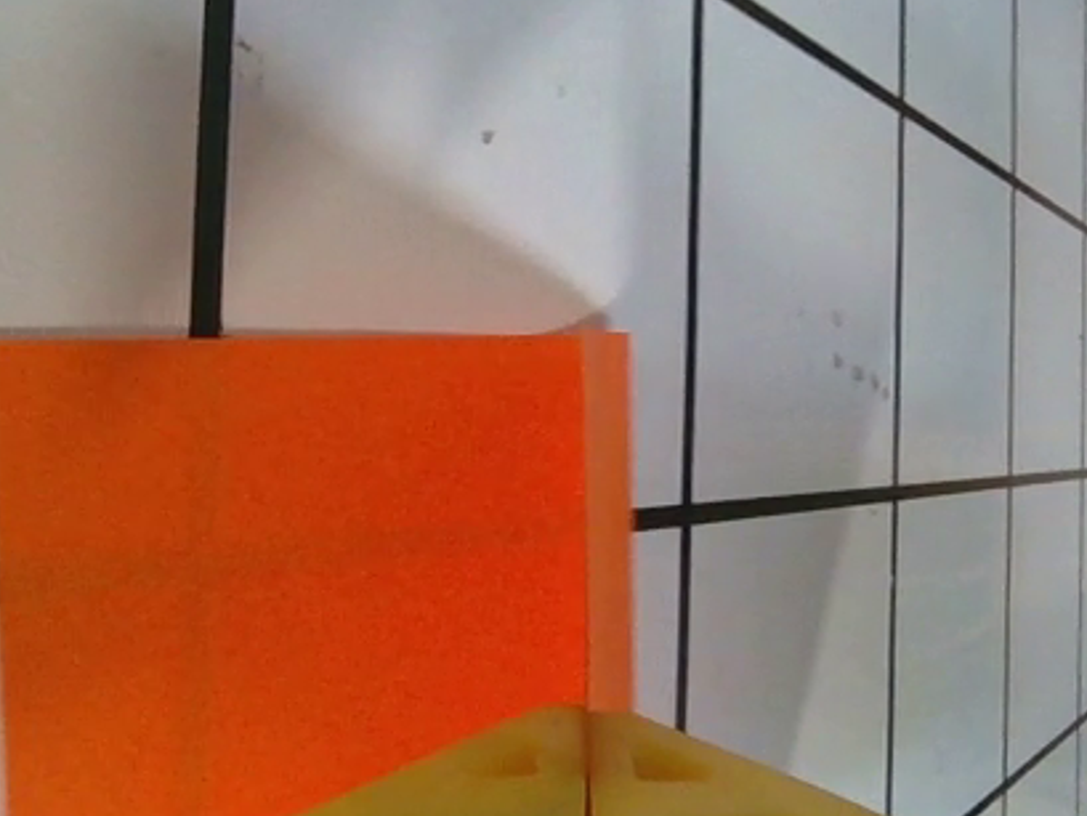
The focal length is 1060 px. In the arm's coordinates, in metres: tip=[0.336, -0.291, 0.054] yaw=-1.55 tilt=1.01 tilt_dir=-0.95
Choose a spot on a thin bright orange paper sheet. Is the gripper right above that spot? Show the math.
Thin bright orange paper sheet: at (293, 562)
Where the gripper would land: (273, 690)
Offset right in the image ≈ 0.002 m
Offset up in the image ≈ 0.014 m
Image right, in the arm's axes = (cos(yaw), sin(yaw)) = (cos(-1.55), sin(-1.55)) = (0.021, -1.000)
Image up, in the arm's axes = (-sin(yaw), cos(yaw)) = (1.000, 0.021)
Move = offset right * image right + offset up * image up = 0.002 * (0.021, -1.000) + 0.014 * (1.000, 0.021) = (0.014, -0.002) m
New position = tip + move = (0.336, -0.291) + (0.014, -0.002) = (0.350, -0.293) m
Distance to move = sqrt(0.014^2 + (-0.002)^2) = 0.014 m
Lined up (within 0.02 m)? 0.014 < 0.02, so yes
